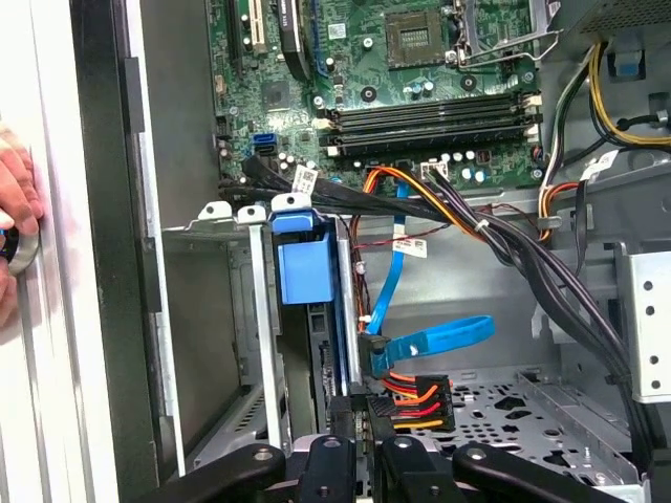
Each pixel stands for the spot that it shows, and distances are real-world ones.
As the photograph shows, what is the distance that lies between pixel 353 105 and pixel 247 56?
0.092 metres

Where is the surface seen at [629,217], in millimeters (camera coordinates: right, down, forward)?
(155, -20, 215)

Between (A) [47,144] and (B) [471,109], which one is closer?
(B) [471,109]

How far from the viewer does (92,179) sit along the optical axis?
0.557 feet

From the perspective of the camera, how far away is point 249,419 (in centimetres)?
24.9

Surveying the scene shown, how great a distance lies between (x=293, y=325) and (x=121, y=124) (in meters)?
0.111

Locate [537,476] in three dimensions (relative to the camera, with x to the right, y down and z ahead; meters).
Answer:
(0.047, 0.050, 0.094)

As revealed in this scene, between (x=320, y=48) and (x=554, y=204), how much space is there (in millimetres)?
207

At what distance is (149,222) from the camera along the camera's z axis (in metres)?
0.175

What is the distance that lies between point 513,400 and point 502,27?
0.890 ft

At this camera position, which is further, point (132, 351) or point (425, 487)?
point (132, 351)

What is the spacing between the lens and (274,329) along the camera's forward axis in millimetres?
190

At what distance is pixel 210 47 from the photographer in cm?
32.6

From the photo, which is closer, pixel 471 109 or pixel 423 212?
pixel 423 212

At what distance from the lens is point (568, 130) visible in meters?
0.313

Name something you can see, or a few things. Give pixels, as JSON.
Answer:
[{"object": "thin blue cable", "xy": [430, 339]}]

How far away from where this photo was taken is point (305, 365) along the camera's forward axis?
18.7 centimetres

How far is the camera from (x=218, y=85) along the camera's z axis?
0.322 meters
